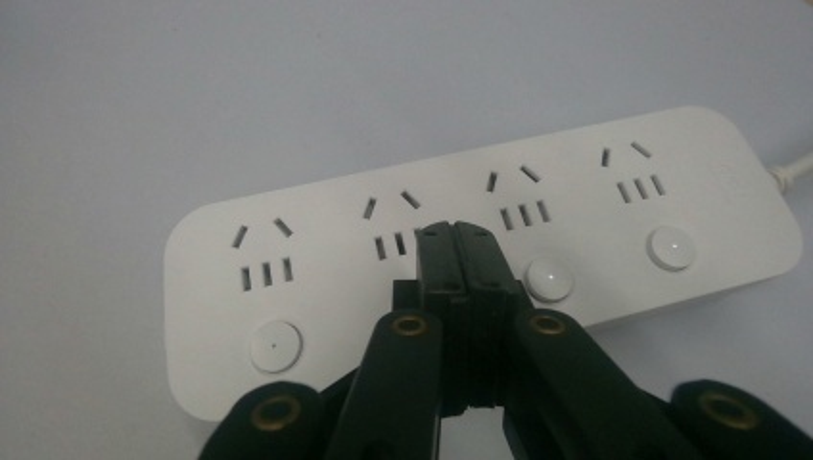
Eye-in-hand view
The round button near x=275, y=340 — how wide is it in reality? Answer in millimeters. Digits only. 14
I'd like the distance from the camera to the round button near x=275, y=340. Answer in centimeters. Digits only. 11.7
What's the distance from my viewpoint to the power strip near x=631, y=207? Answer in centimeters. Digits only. 13.6
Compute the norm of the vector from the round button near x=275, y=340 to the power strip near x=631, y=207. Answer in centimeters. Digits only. 11.9
